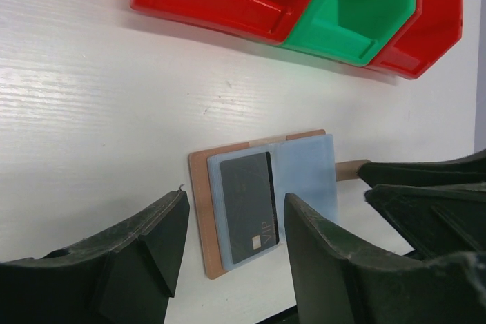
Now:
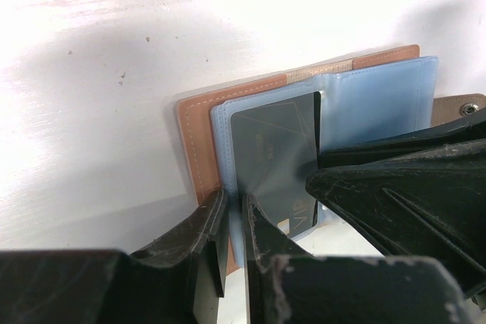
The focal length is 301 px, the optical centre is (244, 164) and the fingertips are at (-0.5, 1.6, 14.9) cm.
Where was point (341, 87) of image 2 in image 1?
[281, 150]
